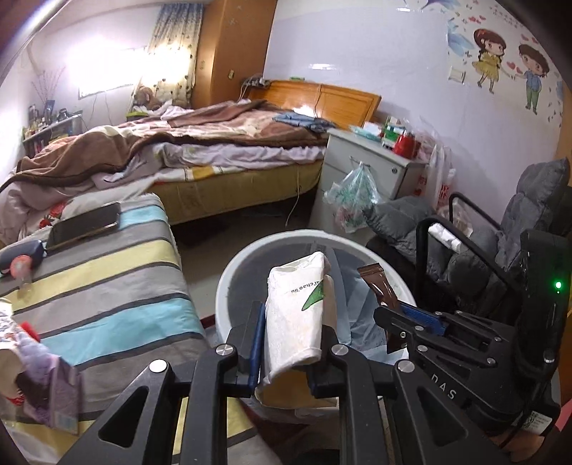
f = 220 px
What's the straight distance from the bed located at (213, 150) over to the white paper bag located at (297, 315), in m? 0.875 m.
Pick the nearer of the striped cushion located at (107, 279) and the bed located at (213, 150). The striped cushion.
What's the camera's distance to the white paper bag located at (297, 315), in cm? 9.0 cm.
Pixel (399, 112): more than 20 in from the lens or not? Yes.
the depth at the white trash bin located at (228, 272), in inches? 9.6 in.
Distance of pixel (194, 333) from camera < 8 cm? No.
